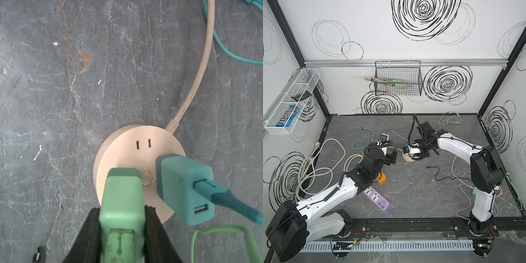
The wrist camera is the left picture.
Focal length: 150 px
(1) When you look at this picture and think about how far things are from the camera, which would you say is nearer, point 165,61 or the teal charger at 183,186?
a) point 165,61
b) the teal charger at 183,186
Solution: b)
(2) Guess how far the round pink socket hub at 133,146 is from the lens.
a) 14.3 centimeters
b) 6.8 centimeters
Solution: a)
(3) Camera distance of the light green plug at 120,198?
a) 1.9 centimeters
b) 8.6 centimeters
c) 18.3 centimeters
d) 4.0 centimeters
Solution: b)
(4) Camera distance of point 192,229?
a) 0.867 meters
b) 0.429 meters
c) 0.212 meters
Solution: c)
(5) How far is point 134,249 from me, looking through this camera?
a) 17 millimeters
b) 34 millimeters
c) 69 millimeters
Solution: c)
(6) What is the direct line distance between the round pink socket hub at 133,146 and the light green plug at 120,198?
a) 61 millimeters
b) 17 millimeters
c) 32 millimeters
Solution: a)
